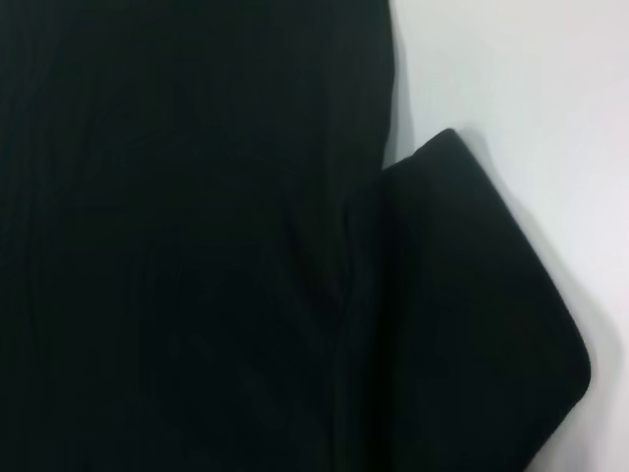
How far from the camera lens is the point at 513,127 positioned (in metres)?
0.235

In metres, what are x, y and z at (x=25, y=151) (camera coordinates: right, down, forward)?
(-0.199, -0.058, 0.406)

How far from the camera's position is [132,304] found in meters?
0.309

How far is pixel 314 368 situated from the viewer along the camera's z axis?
244 millimetres

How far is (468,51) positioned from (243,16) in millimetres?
138

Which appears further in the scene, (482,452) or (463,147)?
(463,147)

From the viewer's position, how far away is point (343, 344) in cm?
24.0

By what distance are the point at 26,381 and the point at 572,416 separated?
0.927 ft

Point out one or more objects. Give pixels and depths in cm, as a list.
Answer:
- sleeve (472, 324): 21.7 cm

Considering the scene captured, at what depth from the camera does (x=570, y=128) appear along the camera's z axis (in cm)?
22.4

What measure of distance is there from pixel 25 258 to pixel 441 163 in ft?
0.868

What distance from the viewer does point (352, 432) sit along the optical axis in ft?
0.742

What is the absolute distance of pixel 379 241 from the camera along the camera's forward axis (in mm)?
246

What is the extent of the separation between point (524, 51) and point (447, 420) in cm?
14.8

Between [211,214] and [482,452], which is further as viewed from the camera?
[211,214]

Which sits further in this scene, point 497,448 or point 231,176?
point 231,176

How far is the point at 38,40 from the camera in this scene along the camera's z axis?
1.439 ft

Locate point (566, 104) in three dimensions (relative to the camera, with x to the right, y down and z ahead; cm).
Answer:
(9.3, -5.0, 22.7)
